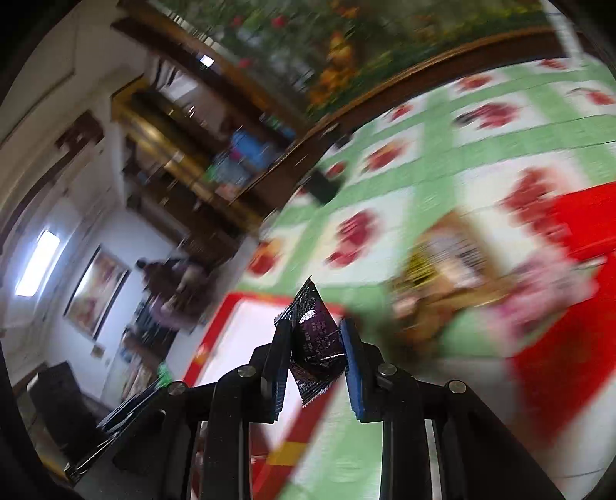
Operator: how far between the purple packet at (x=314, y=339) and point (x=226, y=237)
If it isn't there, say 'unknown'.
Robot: 392.8 cm or so.
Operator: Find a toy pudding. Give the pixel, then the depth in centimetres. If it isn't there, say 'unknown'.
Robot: unknown
